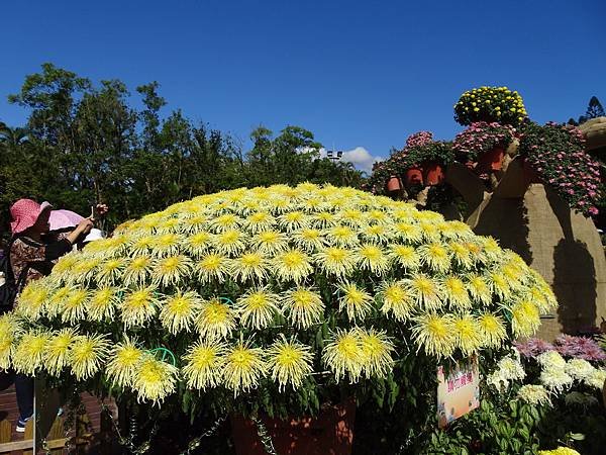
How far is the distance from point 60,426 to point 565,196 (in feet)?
13.4

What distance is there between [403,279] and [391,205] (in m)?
0.76

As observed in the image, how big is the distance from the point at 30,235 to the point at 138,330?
191cm

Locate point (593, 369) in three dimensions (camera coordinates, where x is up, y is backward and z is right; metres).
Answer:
(-0.99, -3.25, 2.03)

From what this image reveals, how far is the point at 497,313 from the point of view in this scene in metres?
2.04

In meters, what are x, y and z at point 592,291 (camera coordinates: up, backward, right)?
(-0.70, -5.06, 3.15)

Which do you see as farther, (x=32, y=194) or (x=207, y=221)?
(x=32, y=194)

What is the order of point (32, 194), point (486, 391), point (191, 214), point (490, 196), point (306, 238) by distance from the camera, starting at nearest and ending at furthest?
point (306, 238)
point (191, 214)
point (486, 391)
point (490, 196)
point (32, 194)

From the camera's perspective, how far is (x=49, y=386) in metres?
1.80

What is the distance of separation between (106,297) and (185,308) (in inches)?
13.8

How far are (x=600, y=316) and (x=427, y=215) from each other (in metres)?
3.86

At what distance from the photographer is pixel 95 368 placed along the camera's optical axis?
5.17ft

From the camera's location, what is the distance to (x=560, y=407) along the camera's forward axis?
323 centimetres

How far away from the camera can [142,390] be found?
4.81ft

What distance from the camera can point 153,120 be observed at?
2669cm

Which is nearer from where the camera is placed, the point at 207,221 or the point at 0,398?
the point at 207,221

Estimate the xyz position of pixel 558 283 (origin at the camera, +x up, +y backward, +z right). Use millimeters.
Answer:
(-605, -5008, 2751)

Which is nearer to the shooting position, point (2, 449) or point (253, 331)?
point (253, 331)

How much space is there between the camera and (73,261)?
2.18 metres

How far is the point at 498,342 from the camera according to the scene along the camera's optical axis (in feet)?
6.01

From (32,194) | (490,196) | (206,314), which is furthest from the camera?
(32,194)

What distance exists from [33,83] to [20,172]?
8063 mm

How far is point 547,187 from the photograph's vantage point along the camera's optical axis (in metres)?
4.52
